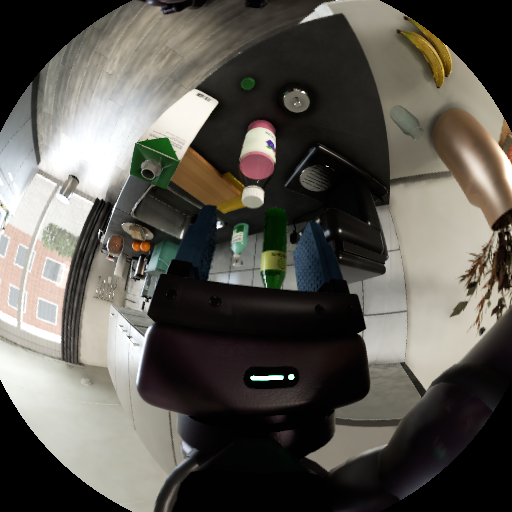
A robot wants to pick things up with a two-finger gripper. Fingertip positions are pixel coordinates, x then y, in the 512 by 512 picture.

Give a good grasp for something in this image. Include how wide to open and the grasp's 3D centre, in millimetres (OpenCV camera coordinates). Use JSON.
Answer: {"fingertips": [[236, 185], [270, 189]], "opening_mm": 53, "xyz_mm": [-4, -107, 254]}

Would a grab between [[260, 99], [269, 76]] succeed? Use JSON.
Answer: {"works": false, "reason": "misses"}

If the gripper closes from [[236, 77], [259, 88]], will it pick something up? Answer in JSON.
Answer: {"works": true}

